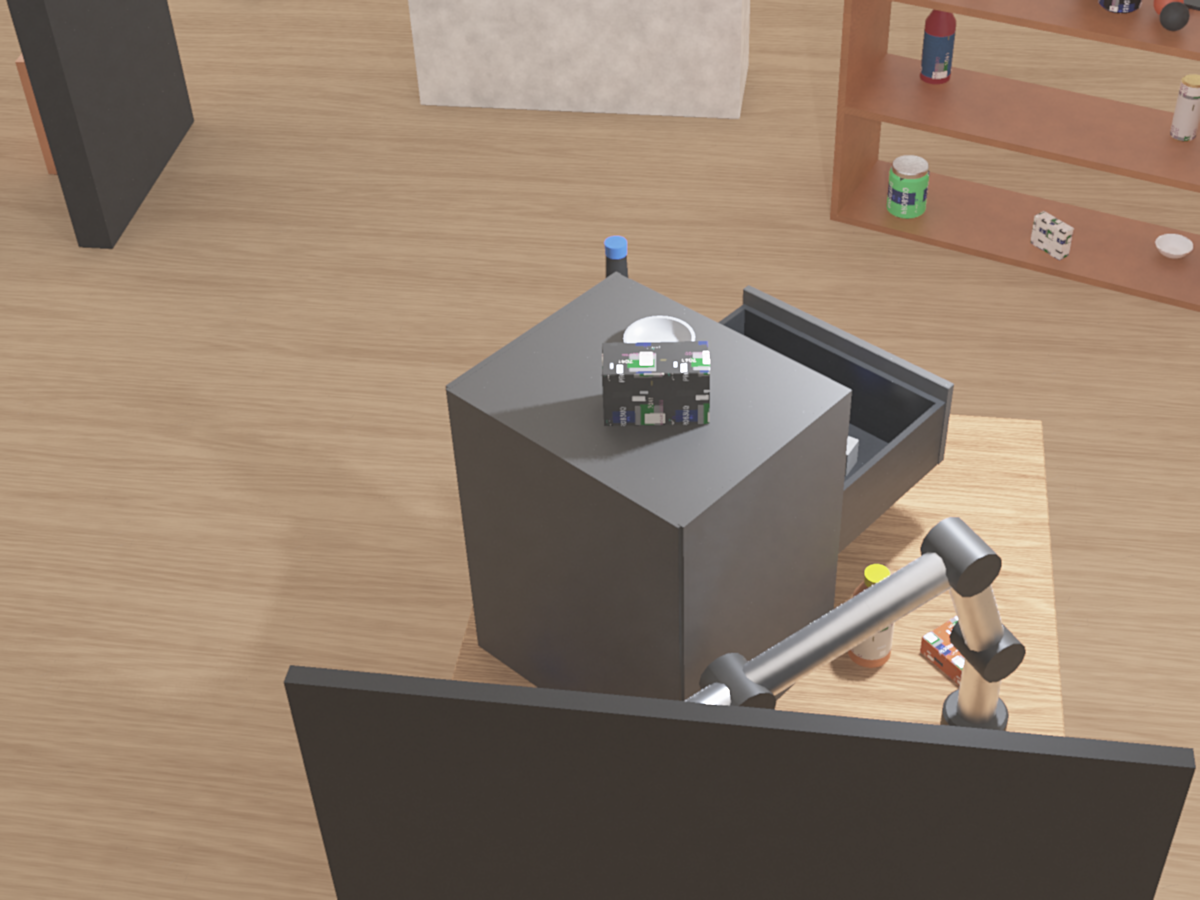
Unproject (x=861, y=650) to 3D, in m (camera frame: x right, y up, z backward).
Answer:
(0.320, -0.246, -2.041)

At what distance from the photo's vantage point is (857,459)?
83.58 inches

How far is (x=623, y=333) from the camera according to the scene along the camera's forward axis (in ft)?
6.206

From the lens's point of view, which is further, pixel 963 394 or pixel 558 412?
pixel 963 394

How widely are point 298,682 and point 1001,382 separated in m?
2.274

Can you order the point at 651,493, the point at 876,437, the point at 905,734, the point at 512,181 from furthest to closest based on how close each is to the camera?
the point at 512,181 → the point at 876,437 → the point at 651,493 → the point at 905,734

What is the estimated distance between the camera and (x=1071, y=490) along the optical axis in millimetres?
3164

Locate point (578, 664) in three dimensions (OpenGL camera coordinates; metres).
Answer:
(-0.025, -0.251, -1.946)

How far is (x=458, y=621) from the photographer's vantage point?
296.9 cm

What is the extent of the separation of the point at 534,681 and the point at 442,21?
8.323 feet

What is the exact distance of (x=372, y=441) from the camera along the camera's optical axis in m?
3.345

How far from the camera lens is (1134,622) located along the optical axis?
2.909m

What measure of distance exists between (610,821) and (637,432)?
439 mm

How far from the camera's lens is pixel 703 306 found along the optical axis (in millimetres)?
3643

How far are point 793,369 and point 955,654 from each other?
44.9cm

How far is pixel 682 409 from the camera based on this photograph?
1755 millimetres

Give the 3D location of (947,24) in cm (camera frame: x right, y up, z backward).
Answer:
(75.9, 92.9, -363.6)

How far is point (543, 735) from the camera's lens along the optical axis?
1.437 metres

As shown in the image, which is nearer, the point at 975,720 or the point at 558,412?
the point at 558,412

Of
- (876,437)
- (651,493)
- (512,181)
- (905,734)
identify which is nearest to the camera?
(905,734)

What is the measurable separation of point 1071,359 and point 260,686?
177.4 cm

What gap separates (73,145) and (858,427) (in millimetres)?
2251

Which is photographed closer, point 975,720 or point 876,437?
point 975,720
